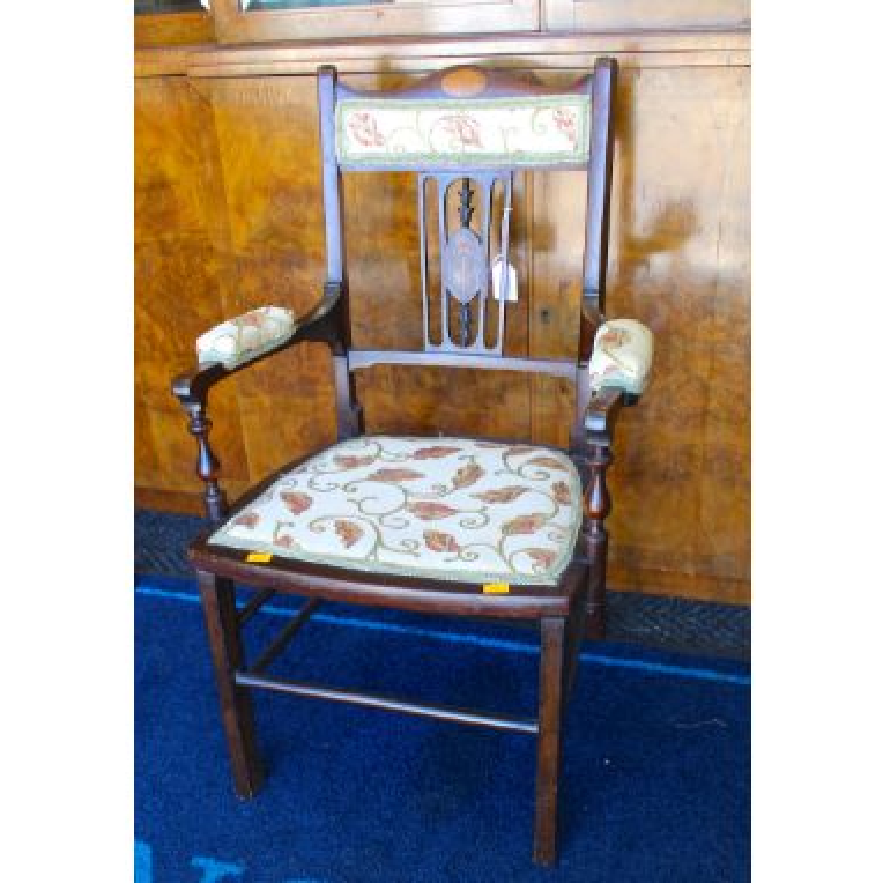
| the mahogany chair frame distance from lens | 1.32 m |
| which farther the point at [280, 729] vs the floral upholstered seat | the point at [280, 729] |
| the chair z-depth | 1.50 m |
